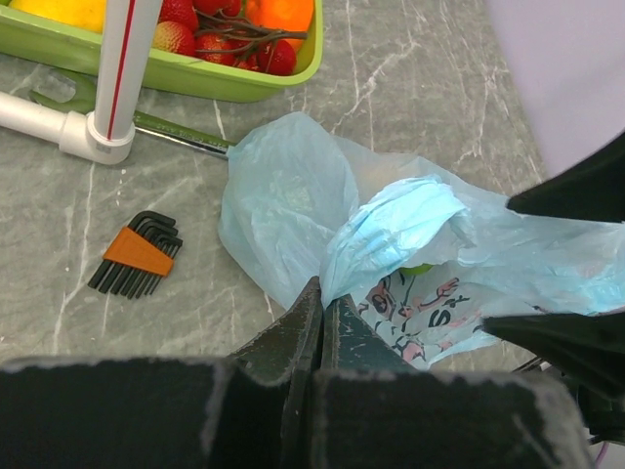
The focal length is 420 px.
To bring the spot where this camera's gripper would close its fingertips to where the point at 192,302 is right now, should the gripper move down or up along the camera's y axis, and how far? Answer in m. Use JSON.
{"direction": "down", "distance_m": 0.041}

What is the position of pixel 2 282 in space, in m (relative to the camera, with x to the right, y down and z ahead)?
(-0.223, 0.035, 0.321)

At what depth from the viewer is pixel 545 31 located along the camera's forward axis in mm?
755

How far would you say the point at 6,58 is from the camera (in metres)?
0.365

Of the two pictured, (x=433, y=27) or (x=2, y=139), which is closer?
(x=2, y=139)

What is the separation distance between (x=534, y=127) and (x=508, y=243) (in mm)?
627

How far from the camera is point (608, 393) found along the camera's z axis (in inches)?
8.40

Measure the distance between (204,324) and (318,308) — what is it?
0.290 m

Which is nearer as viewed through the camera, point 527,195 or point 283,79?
point 527,195

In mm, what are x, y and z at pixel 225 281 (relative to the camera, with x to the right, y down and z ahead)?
(-80, 44, 399)

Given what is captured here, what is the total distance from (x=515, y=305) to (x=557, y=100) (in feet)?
2.073

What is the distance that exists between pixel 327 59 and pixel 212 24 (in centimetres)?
19.2

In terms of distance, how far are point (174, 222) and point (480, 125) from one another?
528 mm

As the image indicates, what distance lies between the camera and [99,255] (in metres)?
0.355

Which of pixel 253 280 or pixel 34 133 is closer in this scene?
pixel 34 133

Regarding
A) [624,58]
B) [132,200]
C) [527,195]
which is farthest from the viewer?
[624,58]

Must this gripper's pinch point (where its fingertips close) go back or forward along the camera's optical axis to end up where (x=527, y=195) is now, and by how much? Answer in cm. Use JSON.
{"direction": "forward", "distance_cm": 12.3}

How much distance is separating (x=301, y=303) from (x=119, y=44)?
0.203 metres

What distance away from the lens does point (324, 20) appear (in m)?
0.564

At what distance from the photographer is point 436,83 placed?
648mm

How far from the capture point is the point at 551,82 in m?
0.759

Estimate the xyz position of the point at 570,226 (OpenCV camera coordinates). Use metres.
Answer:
(0.188, -0.006, 0.291)

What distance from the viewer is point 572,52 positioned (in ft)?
2.366

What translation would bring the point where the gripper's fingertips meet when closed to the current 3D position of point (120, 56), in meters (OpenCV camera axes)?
(-0.115, -0.120, 0.099)

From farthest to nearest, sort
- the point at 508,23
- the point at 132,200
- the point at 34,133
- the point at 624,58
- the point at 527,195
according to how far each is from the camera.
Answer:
the point at 508,23, the point at 624,58, the point at 132,200, the point at 34,133, the point at 527,195

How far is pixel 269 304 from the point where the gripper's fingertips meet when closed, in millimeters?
272

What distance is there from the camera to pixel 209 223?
1.337 feet
